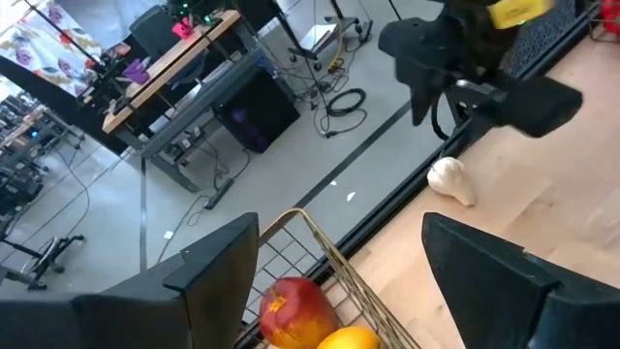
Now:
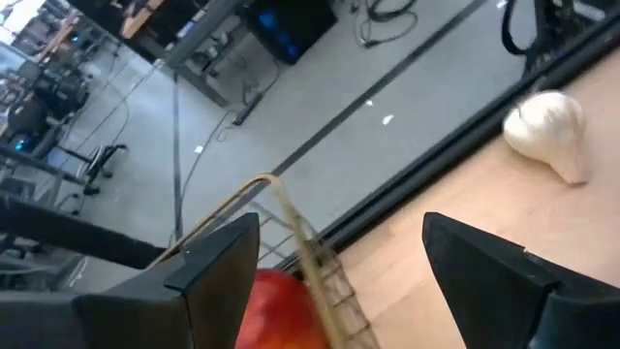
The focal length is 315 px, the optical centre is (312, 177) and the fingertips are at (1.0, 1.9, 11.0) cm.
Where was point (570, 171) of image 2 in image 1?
[464, 198]
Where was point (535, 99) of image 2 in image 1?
[440, 161]
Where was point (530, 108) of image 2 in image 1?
[437, 165]
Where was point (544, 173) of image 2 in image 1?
[453, 202]
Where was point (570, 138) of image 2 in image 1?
[460, 180]
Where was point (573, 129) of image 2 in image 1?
[461, 175]
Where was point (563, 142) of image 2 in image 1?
[457, 183]
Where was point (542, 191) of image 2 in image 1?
[453, 212]
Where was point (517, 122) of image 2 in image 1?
[433, 174]
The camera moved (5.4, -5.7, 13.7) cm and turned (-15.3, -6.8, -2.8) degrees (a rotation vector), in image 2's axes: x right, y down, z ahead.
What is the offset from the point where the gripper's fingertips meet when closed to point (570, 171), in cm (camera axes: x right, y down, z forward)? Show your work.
Same point in image 1: (464, 198)
Lens distortion: small
Corrected for the turn = (464, 198) rotated by (15.3, 6.8, 2.8) degrees = (517, 121)
Shift in x = 517 − 570 = -53 px
Pixels from centre = 517 − 312 = 205 px
Depth = (focal length × move right − pixels from centre × move ahead) ÷ shift = (315 × 5.4 − 205 × 13.7) ÷ (-53) = (1701 − 2808.5) ÷ (-53) = -1107.5 ÷ (-53) = 20.9 cm
Right of the camera ≈ 17.3 cm
Down from the camera ≈ -0.4 cm
From the fingertips = (right, down, depth) − fingertips = (17.3, -0.4, 20.9) − (1.0, 1.9, 11.0) = (16.3, -2.3, 9.9) cm
Between the fingers? no
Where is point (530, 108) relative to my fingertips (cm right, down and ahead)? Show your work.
Same point in image 1: (437, 165)
Lens distortion: small
Corrected for the turn = (437, 165) rotated by (15.3, 6.8, 2.8) degrees = (493, 82)
Shift in x = 493 − 530 = -37 px
Pixels from centre = 493 − 312 = 181 px
Depth = (focal length × move right − pixels from centre × move ahead) ÷ shift = (315 × 5.4 − 181 × 13.7) ÷ (-37) = (1701 − 2479.7) ÷ (-37) = -778.7 ÷ (-37) = 21.0 cm
Right of the camera ≈ 14.7 cm
Down from the camera ≈ -4.7 cm
From the fingertips = (right, down, depth) − fingertips = (14.7, -4.7, 21.0) − (1.0, 1.9, 11.0) = (13.7, -6.6, 10.0) cm
Between the fingers? no
